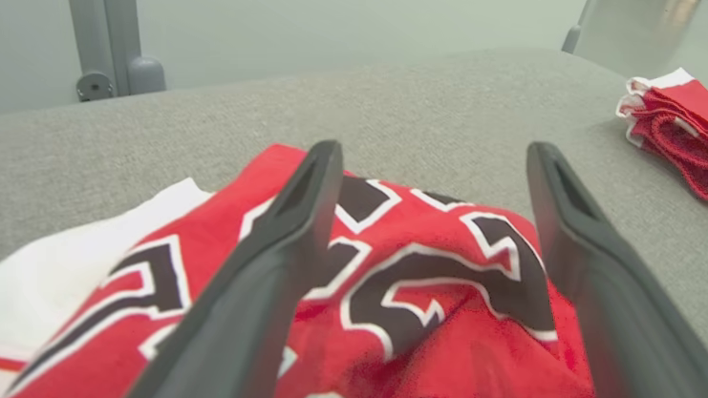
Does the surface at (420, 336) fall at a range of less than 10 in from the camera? Yep.
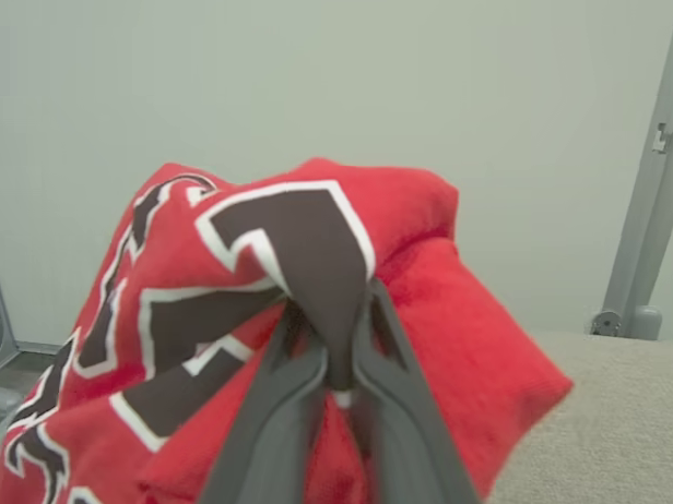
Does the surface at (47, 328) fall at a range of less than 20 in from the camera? Nope.
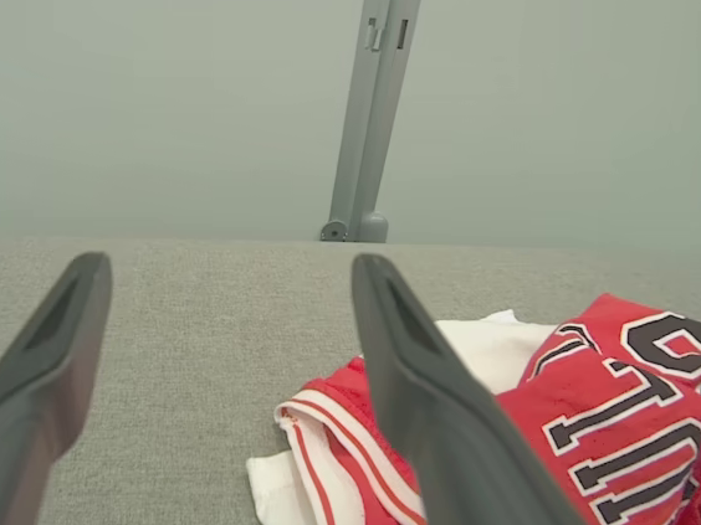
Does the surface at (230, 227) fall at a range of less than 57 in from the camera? Yep.
